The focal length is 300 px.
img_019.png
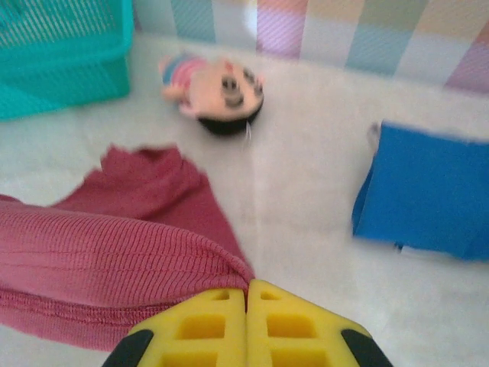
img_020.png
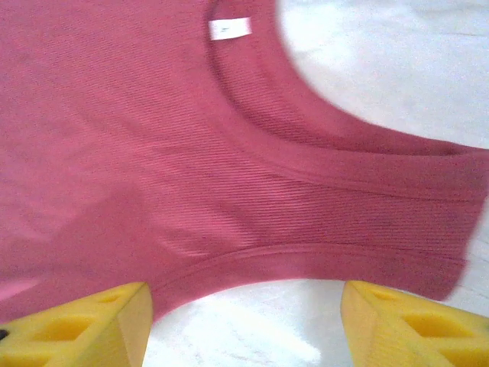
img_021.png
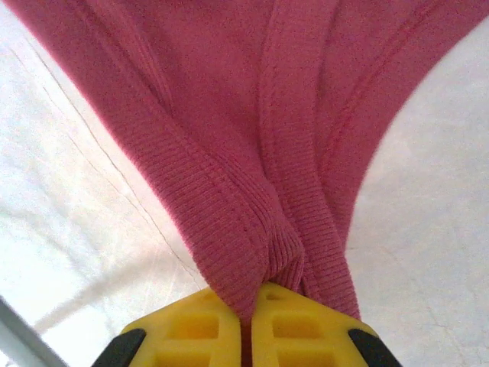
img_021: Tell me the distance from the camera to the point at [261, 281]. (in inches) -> Close to 3.3 inches.
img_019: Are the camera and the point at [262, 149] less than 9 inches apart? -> No
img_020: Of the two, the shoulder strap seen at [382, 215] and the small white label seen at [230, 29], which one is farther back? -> The small white label is further.
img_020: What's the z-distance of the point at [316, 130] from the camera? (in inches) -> Depth: 6.4 inches.
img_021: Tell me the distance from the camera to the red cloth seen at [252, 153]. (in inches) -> Roughly 4.0 inches.
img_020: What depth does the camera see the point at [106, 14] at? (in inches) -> 7.9 inches, roughly.
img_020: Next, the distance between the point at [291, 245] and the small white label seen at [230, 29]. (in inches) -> Just about 5.1 inches.
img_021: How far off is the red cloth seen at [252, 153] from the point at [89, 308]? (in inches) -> Roughly 4.5 inches.
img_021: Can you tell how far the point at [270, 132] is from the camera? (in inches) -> Maybe 4.0 inches.
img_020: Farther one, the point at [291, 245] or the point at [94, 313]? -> It would be the point at [291, 245].
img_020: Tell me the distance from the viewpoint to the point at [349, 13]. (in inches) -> Somewhere near 6.2 inches.
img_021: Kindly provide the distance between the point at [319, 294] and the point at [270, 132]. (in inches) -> Somewhere around 2.2 inches.
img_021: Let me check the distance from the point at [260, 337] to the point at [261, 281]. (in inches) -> Approximately 0.9 inches.
